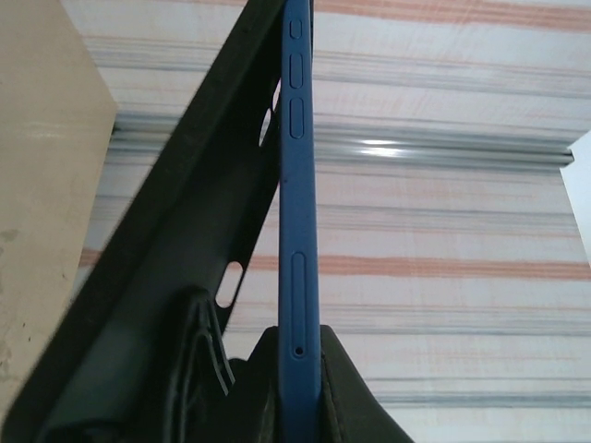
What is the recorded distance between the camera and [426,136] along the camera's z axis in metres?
0.739

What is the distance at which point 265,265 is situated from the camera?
0.651m

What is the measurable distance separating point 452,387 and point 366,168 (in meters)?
0.430

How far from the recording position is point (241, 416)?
0.187ft

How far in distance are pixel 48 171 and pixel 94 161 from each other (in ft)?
0.423

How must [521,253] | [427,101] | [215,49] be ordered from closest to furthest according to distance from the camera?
1. [215,49]
2. [427,101]
3. [521,253]

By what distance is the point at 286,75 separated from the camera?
9.4cm

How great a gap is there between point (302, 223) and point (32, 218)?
1.587 feet

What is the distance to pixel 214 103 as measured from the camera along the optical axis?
0.290 ft

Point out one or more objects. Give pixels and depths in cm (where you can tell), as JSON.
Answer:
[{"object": "blue phone", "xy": [297, 232], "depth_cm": 7.7}, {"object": "black phone case", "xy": [186, 278]}]

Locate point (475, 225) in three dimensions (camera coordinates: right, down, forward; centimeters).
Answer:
(36.8, 1.3, 71.9)

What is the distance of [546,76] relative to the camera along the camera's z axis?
0.596 m

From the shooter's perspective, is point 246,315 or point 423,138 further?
point 423,138

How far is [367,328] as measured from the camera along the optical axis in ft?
2.048

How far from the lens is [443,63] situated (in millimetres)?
573

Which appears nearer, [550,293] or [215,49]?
[215,49]

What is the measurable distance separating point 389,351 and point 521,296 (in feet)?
0.929

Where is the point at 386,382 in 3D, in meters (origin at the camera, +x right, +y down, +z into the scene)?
(0.157, 0.271, 0.593)
